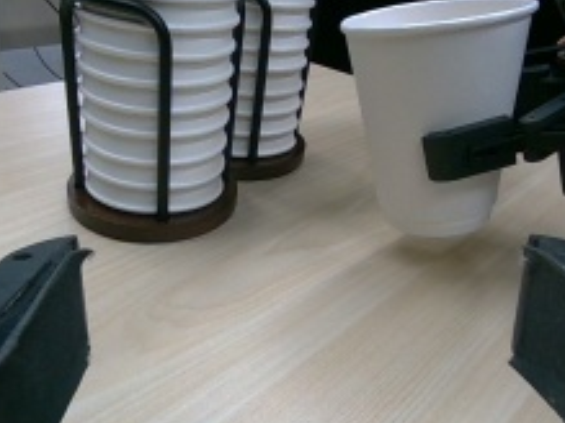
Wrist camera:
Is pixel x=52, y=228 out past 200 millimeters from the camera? yes
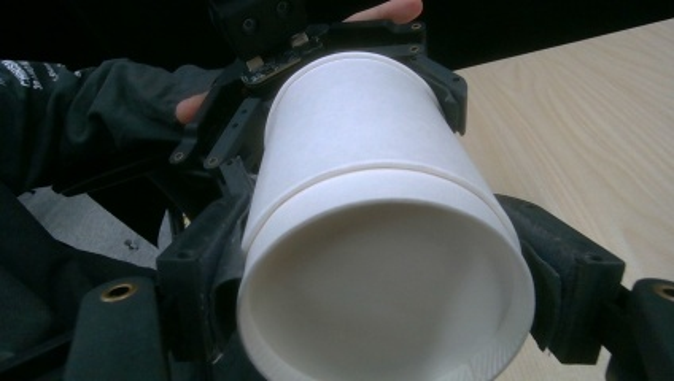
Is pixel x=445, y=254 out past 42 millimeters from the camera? yes
